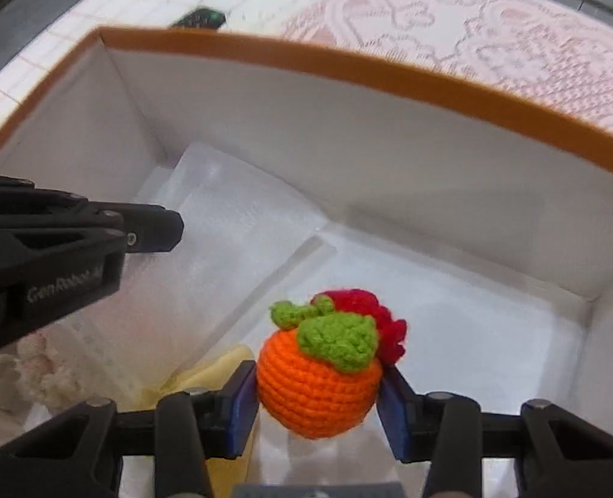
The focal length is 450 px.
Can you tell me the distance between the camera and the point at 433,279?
0.761 feet

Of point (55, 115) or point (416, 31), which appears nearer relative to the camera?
point (55, 115)

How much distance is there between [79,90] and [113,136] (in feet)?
0.140

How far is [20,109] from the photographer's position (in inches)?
7.50

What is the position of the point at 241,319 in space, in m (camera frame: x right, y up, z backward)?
(-0.035, -0.038, -0.240)

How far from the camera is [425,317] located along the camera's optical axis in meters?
0.223

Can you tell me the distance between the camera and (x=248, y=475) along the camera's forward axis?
0.200m

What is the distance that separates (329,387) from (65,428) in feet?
0.216

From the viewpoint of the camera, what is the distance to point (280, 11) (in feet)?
1.251

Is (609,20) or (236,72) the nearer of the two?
(236,72)

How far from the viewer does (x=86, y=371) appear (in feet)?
0.632

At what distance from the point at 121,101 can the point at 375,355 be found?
0.220 meters

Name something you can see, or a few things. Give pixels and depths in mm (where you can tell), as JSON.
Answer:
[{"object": "yellow cloth", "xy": [213, 380]}, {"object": "orange crocheted fruit", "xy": [319, 380], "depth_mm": 114}]

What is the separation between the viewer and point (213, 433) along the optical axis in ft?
0.291

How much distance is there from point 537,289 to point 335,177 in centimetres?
12.2

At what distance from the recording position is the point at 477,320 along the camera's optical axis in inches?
8.56

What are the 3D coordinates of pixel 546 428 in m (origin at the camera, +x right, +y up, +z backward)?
(0.045, -0.034, -0.072)

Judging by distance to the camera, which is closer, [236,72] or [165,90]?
[236,72]
